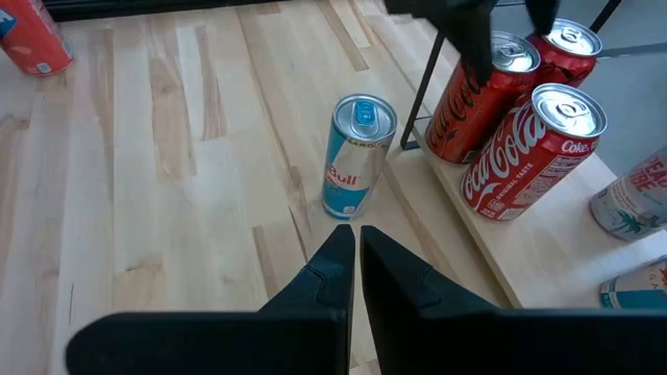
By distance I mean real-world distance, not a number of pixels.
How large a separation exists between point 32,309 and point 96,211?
99 millimetres

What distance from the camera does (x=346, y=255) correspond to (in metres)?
0.08

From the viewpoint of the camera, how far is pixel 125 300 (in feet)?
0.99

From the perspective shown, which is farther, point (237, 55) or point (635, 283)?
point (237, 55)

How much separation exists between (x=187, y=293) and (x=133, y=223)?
0.317 ft

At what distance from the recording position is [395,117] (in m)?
0.27

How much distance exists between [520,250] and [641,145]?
1.98m

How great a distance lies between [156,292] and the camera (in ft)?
1.01

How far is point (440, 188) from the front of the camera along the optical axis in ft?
1.32

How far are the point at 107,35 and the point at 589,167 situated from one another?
2.188ft

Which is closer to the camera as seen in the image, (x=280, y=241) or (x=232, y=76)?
(x=280, y=241)

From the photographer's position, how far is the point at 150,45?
494 millimetres

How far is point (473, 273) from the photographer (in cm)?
34.6

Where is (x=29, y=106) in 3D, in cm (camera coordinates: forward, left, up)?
(41.1, 37.0, 9.5)

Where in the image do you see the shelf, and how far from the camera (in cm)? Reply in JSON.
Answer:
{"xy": [521, 255], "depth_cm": 31.3}

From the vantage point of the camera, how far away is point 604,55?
2.11m

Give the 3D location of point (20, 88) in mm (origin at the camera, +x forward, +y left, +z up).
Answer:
(426, 395, 122)

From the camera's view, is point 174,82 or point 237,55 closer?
point 174,82

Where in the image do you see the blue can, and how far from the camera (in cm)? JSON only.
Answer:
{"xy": [357, 156], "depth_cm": 27.3}
